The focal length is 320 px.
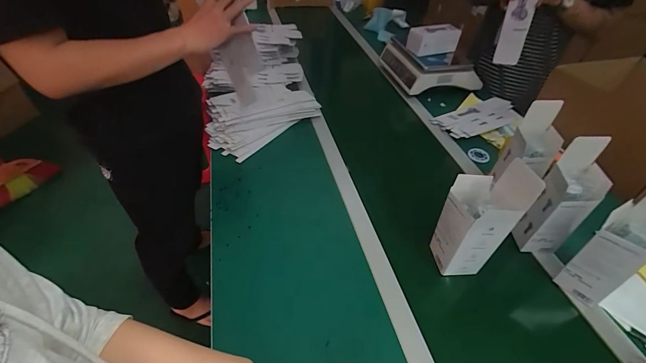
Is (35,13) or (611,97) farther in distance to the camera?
(611,97)

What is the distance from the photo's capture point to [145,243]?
1.234 meters

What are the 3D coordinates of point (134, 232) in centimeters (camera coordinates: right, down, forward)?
(-106.1, 28.7, 177.8)

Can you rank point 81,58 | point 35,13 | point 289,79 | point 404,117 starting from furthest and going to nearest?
point 404,117 > point 289,79 > point 81,58 > point 35,13

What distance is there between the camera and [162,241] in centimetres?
125.8

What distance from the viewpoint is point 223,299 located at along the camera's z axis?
0.587 m

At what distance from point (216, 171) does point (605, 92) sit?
1.306 meters

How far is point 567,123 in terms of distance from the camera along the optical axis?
1.106 metres

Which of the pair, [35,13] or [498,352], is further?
[498,352]

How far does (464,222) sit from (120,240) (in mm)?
1844

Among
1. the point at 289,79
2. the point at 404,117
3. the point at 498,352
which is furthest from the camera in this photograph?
the point at 404,117

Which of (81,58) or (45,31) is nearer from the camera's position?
(45,31)

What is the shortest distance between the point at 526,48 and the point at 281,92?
0.832 meters

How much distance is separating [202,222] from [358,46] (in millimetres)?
1107

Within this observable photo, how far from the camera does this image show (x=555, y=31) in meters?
1.016

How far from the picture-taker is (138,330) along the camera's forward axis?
347 millimetres

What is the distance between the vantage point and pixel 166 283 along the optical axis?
1346 mm

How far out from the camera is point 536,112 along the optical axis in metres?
0.633

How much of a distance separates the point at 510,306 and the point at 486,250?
11.43 inches

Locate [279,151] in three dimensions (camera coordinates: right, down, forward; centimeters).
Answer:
(-11.9, -8.1, 86.7)

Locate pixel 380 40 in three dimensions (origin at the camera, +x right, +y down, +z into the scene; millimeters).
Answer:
(274, -673, 1514)

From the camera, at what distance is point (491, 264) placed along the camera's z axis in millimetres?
742

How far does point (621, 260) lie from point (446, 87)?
75.0 cm
